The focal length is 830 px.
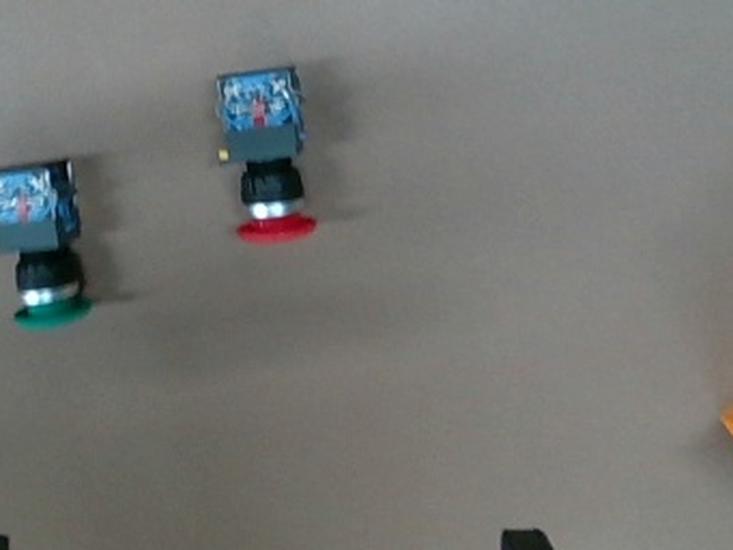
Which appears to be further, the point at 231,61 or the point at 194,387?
the point at 194,387

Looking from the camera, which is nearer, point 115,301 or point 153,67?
point 153,67

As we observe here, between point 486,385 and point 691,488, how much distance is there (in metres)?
0.122

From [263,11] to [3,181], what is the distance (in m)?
0.145

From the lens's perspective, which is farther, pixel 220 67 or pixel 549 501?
pixel 549 501

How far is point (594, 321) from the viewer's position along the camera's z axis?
1.372ft

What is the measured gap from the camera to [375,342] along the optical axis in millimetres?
427

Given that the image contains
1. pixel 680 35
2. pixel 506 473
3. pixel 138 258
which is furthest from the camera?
pixel 506 473

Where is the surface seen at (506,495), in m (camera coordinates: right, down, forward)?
(0.074, 0.117, 0.453)

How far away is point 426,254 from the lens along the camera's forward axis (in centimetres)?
41.0

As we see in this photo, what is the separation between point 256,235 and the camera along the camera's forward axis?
38.1cm

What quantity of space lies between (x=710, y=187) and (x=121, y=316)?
295 mm

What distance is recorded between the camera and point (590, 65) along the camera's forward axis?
1.240 ft

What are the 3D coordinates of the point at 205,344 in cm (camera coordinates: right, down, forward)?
(-8.4, 3.6, 43.1)

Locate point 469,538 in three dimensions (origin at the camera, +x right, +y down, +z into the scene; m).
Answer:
(0.056, 0.143, 0.463)

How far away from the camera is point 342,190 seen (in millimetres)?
401

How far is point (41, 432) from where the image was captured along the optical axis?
0.451 m

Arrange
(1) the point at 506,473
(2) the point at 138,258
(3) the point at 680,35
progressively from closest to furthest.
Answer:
1. (3) the point at 680,35
2. (2) the point at 138,258
3. (1) the point at 506,473

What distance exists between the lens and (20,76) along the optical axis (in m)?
0.387

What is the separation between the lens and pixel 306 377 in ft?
1.426

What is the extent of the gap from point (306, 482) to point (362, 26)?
24.1cm

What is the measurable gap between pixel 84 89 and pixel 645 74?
26.1 cm

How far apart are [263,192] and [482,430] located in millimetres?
173
